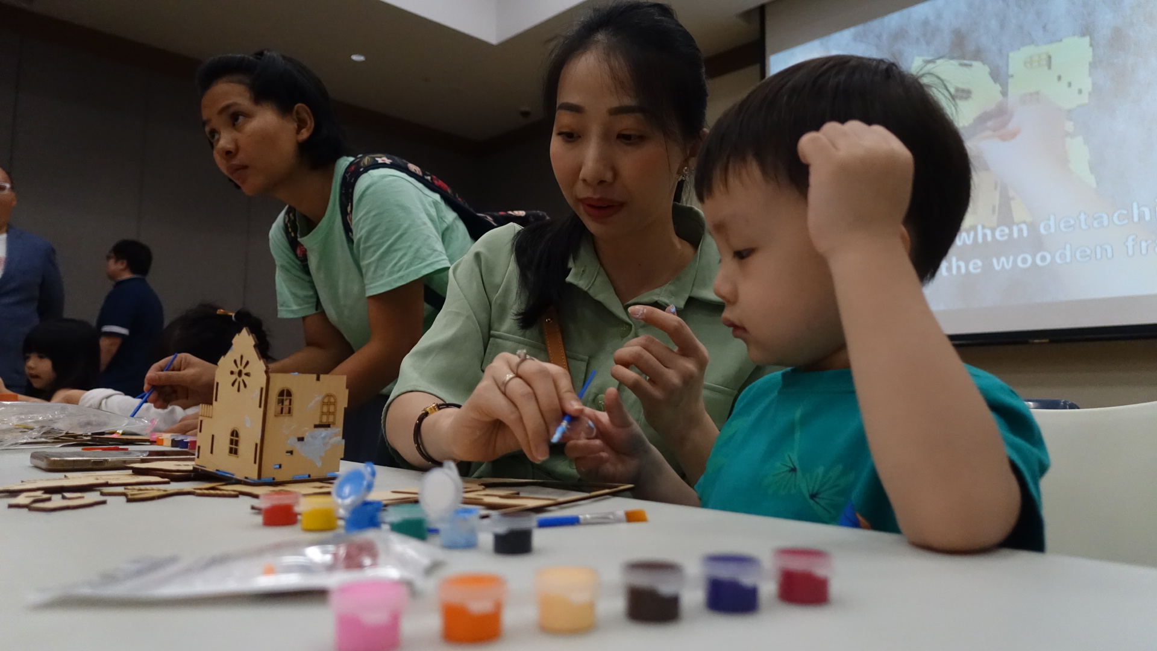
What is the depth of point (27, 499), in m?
0.590
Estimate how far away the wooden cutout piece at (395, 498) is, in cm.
60.6
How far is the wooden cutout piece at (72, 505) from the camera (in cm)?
57.1
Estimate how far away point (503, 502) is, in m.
0.600
